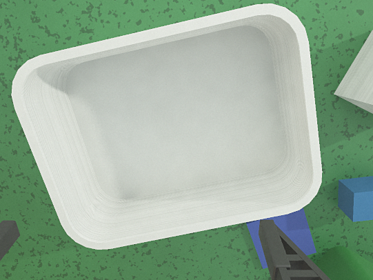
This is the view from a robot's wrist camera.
what is distance between the bin located at (175, 127) and the tile located at (291, 228)
A. 8.5 centimetres B. 29.4 centimetres C. 15.8 centimetres

C.

Which is closer to the camera if you compare point (253, 15) and the tile located at (291, 228)?
A. the tile located at (291, 228) B. point (253, 15)

B.

Please identify which of point (243, 265) and point (334, 9) is nearest the camera.
A. point (334, 9) B. point (243, 265)

A.

What's the z-distance of the bin located at (175, 127) from the camera?
A. 25.6 centimetres B. 12.8 centimetres

A.

